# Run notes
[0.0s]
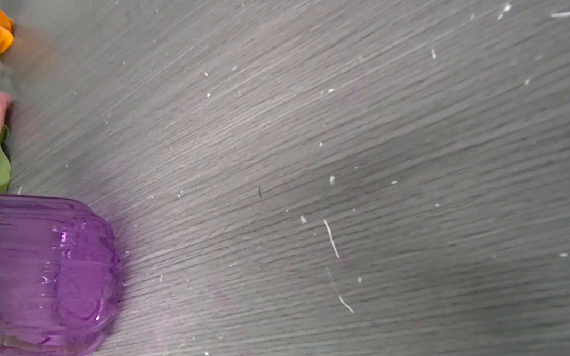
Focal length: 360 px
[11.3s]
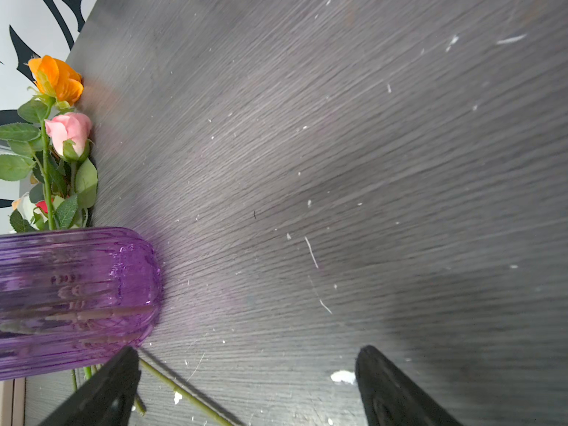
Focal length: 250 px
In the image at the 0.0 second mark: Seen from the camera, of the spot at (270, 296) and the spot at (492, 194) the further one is the spot at (270, 296).
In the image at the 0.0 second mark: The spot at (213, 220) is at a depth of 19.4 centimeters.
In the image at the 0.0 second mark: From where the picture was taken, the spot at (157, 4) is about 26.5 centimeters away.
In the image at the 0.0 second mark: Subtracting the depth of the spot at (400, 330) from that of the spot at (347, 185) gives 2.4 centimeters.
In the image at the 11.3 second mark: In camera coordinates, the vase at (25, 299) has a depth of 13.4 centimeters.
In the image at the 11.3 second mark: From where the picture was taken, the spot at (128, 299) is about 17.3 centimeters away.
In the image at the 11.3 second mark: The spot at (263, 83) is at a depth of 16.6 centimeters.
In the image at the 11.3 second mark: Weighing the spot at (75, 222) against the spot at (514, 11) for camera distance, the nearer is the spot at (514, 11).
